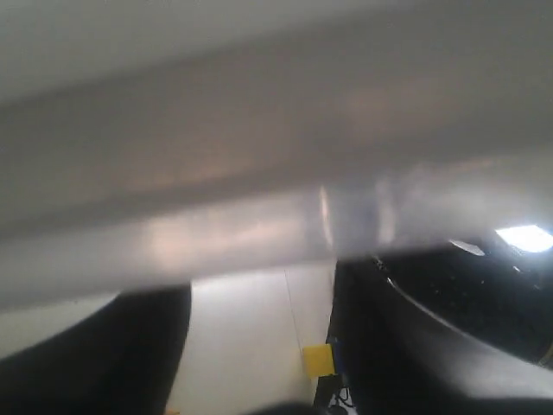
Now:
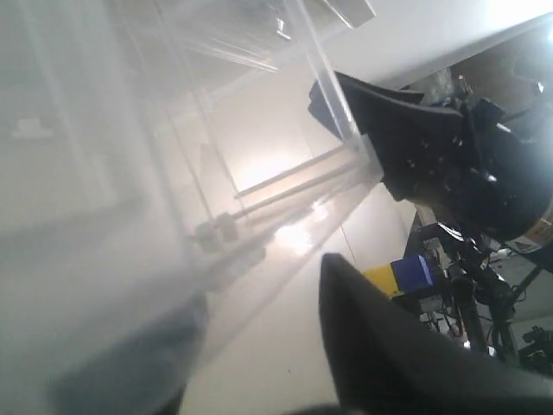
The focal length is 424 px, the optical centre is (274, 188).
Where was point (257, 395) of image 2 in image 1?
out of view
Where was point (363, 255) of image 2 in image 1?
[303, 327]
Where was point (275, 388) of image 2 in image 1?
out of view
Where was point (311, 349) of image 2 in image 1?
out of view
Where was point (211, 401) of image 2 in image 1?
out of view
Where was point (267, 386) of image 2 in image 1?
out of view
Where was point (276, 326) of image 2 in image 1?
out of view
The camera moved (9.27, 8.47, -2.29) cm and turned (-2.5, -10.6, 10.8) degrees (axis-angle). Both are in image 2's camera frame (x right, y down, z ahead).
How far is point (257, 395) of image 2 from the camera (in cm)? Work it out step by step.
In image 1: out of view, so can't triangulate
Estimated depth ≈ 44.0 cm
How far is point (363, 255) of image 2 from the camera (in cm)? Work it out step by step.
In image 1: (303, 327)
Lens distortion: small
Corrected for the turn = (303, 327) rotated by (2.5, 10.6, -10.8) degrees = (407, 296)
Shift in x = 407 − 363 = 44 px
Pixels from centre = 407 − 274 = 133 px
Depth = (focal length × move right − pixels from centre × move ahead) / shift = (424 × 9.27 − 133 × (-2.29)) / 44 = (3930.48 − (-304.57)) / 44 = 4235.05 / 44 = 96.3 cm
